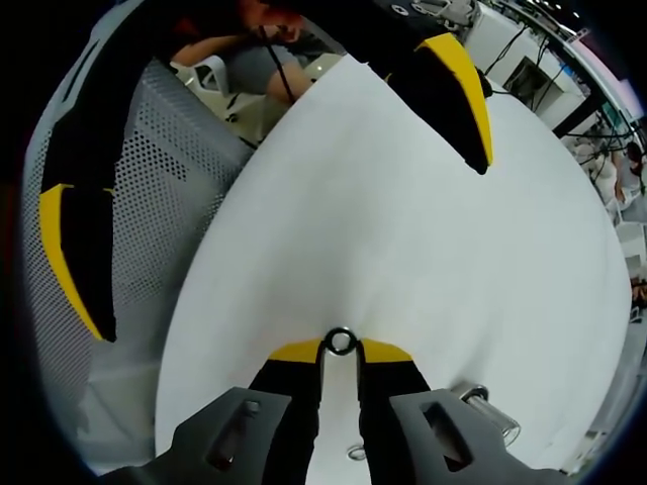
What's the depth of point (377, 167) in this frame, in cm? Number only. 14.2
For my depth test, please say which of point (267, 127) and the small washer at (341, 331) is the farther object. point (267, 127)
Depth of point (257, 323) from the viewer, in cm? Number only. 12.5
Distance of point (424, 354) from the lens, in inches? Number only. 4.7
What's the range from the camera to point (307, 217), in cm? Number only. 13.7
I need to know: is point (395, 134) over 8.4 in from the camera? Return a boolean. false
